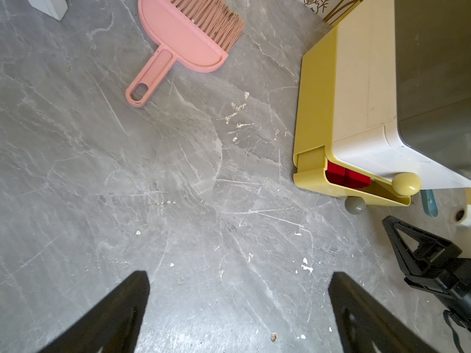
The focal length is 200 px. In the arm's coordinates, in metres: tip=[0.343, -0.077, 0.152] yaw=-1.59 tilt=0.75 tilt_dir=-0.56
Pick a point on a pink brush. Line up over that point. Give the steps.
Pink brush: pixel (196, 30)
Where the gripper would land: (180, 237)
Offset right in the image: about 0.007 m
Offset up in the image: about 0.246 m
Image right, in the arm's axes = (cos(yaw), sin(yaw)) = (cos(-1.59), sin(-1.59)) = (-0.019, -1.000)
Image up, in the arm's axes = (-sin(yaw), cos(yaw)) = (1.000, -0.019)
Move = offset right * image right + offset up * image up = 0.007 * (-0.019, -1.000) + 0.246 * (1.000, -0.019) = (0.246, -0.012) m
Target = tip + move = (0.343, -0.077) + (0.246, -0.012) = (0.589, -0.089) m
Distance to move = sqrt(0.246^2 + (-0.012)^2) = 0.246 m
Already lined up (within 0.02 m)? 0.246 >= 0.02, so no
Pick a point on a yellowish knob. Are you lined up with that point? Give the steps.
Yellowish knob: pixel (406, 181)
Where the gripper would land: (180, 237)
Offset right in the image: about 0.247 m
Offset up in the image: about 0.060 m
Image right, in the arm's axes = (cos(yaw), sin(yaw)) = (cos(-1.59), sin(-1.59)) = (-0.019, -1.000)
Image up, in the arm's axes = (-sin(yaw), cos(yaw)) = (1.000, -0.019)
Move = offset right * image right + offset up * image up = 0.247 * (-0.019, -1.000) + 0.060 * (1.000, -0.019) = (0.055, -0.248) m
Target = tip + move = (0.343, -0.077) + (0.055, -0.248) = (0.398, -0.325) m
Distance to move = sqrt(0.055^2 + (-0.248)^2) = 0.254 m
Lined up (within 0.02 m)? 0.254 >= 0.02, so no
